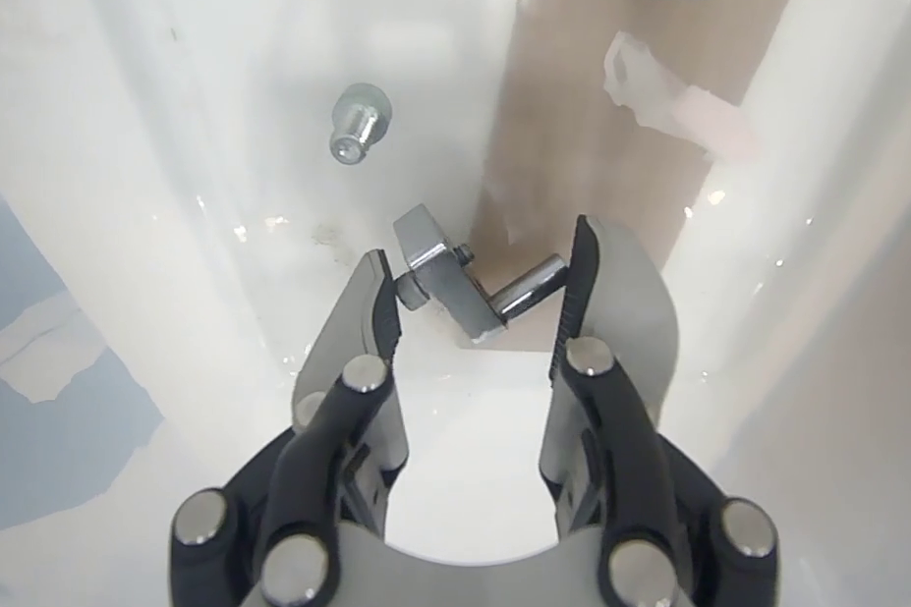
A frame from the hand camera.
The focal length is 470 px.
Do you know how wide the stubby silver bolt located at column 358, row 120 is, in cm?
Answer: 1.4 centimetres
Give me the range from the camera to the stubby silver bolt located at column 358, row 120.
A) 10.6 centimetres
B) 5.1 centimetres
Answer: A
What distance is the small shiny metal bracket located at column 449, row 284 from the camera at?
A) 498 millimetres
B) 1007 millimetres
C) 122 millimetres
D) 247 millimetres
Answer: C
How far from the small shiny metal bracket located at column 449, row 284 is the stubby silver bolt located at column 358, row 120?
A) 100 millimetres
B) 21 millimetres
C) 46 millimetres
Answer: C
